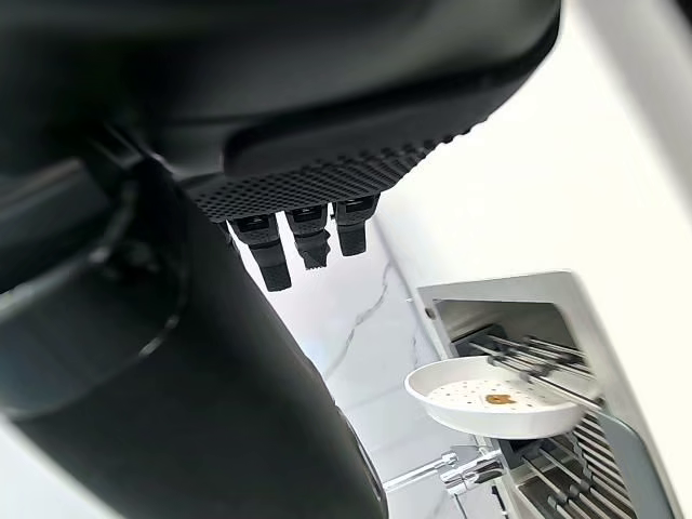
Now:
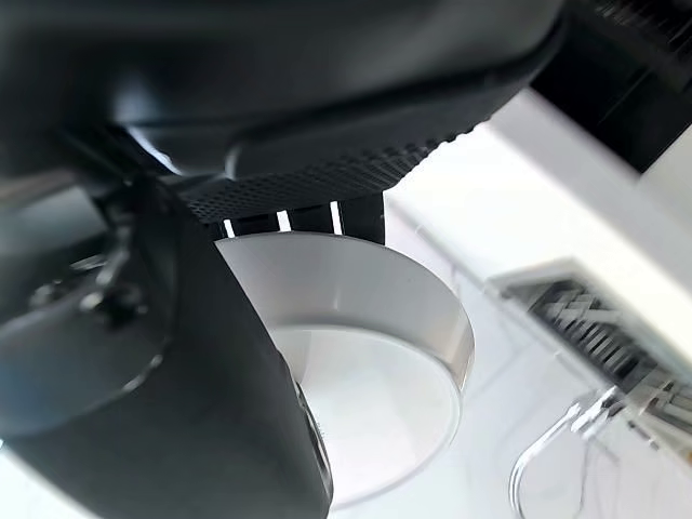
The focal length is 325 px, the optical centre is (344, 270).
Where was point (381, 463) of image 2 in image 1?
out of view
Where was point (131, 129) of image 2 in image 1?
on the gripper
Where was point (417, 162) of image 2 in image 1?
on the gripper
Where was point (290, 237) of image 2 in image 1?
moved
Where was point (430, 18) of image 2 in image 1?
on the gripper
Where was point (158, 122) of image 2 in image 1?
on the gripper
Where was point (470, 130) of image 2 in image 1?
on the gripper
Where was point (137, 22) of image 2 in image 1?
on the gripper
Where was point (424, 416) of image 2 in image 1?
out of view
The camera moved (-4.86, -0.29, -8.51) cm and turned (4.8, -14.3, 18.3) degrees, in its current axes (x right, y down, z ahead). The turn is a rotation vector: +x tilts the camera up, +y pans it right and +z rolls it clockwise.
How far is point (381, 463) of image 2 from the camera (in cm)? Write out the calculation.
Same point in image 1: out of view, so can't triangulate
Depth ≈ 15.3 cm
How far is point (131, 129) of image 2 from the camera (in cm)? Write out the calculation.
Same point in image 1: it moves with the camera, so can't triangulate
Depth ≈ 5.1 cm
